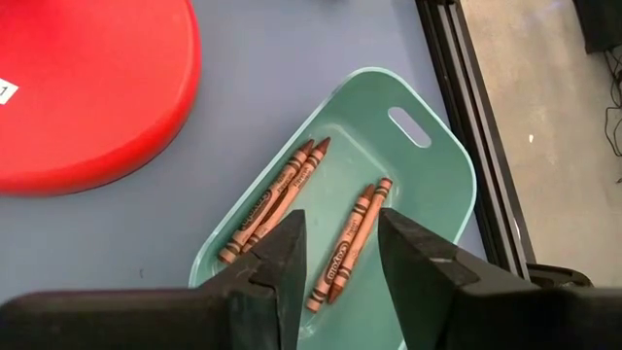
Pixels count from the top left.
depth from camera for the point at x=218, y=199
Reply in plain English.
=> Looking through the camera, the point at x=218, y=199 is about 18.3 cm away.
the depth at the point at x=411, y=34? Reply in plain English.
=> Seen from the camera, the point at x=411, y=34 lies at a depth of 26.1 cm.
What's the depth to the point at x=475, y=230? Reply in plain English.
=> The depth of the point at x=475, y=230 is 26.2 cm.
